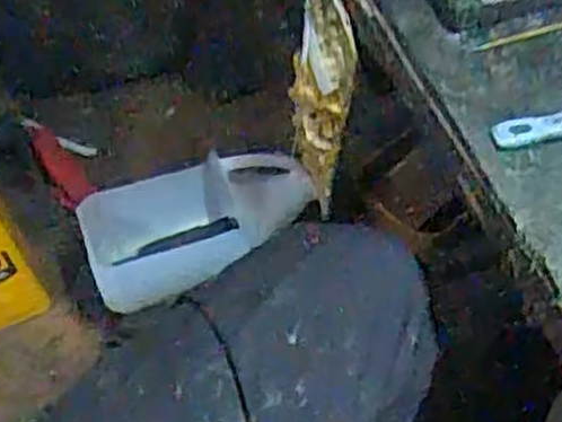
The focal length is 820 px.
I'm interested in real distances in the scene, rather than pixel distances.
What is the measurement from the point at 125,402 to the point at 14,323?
661 millimetres

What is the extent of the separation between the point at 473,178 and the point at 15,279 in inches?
27.26

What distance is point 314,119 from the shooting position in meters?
0.660

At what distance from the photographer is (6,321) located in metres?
1.055

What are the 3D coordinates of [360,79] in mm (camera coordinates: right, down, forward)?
(59, -97, 613)

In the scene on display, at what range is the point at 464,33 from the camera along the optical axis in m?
0.518

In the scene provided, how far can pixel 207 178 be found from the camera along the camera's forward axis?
0.955 m

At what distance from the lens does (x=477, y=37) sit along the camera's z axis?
20.31 inches

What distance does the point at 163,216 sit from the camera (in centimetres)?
97.6

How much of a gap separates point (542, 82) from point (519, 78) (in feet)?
0.047

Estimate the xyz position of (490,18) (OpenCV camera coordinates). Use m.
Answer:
(0.132, -0.120, 0.519)

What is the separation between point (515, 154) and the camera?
46.0cm

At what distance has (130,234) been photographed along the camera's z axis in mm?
985

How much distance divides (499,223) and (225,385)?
17.9cm

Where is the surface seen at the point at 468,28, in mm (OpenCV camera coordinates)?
(118, -114, 518)

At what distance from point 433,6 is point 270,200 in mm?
478

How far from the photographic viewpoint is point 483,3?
0.518 metres
